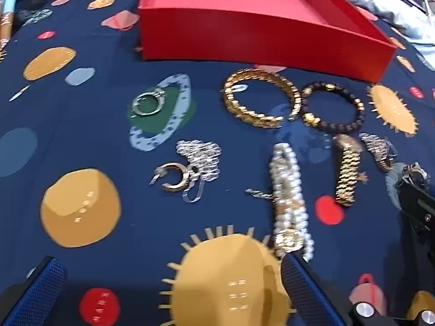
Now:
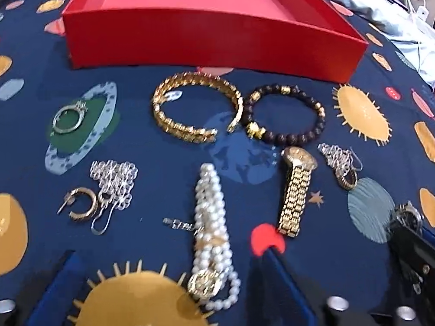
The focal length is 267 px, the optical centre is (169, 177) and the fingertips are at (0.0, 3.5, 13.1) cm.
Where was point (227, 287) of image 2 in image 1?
[304, 245]
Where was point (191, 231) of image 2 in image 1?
[270, 200]
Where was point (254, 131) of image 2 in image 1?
[310, 120]
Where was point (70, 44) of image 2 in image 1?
[142, 37]
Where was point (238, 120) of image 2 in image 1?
[298, 110]
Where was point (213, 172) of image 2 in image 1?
[289, 149]
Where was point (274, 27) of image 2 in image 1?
[318, 32]
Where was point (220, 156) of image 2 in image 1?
[285, 139]
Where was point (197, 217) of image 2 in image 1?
[276, 187]
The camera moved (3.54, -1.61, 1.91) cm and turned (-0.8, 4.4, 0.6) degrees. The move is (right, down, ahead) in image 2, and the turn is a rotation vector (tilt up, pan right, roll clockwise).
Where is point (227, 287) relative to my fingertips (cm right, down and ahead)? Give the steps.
Match in image 1: (304, 245)
Lens distortion: too large to triangulate
Estimated depth ≈ 11.5 cm
Right of the camera ≈ 2.7 cm
Down from the camera ≈ 5.1 cm
From the fingertips = (right, down, depth) - fingertips = (2.7, 5.1, 11.5) - (0.0, 3.5, 13.1) = (2.7, 1.6, -1.6) cm
Would the fingertips close on that exact spot? maybe
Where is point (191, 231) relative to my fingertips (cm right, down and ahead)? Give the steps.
Match in image 1: (270, 200)
Lens distortion: too large to triangulate
Estimated depth ≈ 12.9 cm
Right of the camera = (x - centre x) × depth / focal length = (191 - 169) × 12.9 / 267 = 1.1 cm
Down from the camera = (y - centre y) × depth / focal length = (231 - 177) × 12.9 / 267 = 2.6 cm
From the fingertips = (right, down, depth) - fingertips = (1.1, 2.6, 12.9) - (0.0, 3.5, 13.1) = (1.1, -0.9, -0.2) cm
Would the fingertips close on that exact spot? yes
